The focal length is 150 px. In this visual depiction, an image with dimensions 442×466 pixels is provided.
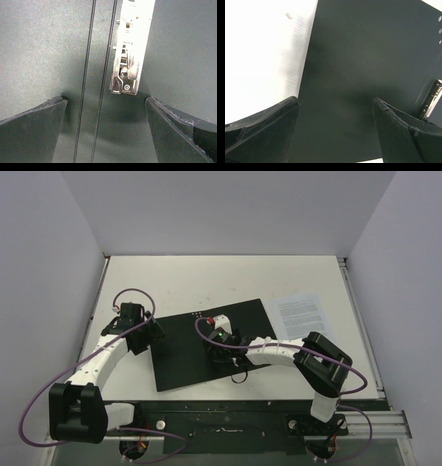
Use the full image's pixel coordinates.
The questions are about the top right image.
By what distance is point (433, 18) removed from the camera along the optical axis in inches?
8.84

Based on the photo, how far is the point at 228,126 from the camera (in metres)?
0.076

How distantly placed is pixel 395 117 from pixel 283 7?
159mm

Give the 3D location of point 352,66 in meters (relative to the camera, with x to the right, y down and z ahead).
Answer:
(0.029, -0.021, 0.218)

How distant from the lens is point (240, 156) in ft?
0.221

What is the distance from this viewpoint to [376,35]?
208 mm

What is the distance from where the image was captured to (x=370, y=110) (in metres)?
0.265

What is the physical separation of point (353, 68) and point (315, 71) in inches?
2.23

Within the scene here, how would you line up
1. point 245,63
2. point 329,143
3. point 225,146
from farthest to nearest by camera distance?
point 329,143 → point 245,63 → point 225,146

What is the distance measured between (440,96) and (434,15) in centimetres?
16.7

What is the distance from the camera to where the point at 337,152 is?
0.286 metres

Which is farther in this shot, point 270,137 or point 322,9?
point 322,9

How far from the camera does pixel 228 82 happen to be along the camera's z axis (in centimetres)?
18.0

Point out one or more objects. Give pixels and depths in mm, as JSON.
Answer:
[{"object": "white table", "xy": [247, 51], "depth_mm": 172}]

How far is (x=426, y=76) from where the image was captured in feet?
0.884

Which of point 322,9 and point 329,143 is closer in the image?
point 322,9

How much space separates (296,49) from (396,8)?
0.492 feet

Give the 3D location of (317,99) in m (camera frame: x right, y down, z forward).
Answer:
(-0.025, 0.028, 0.224)
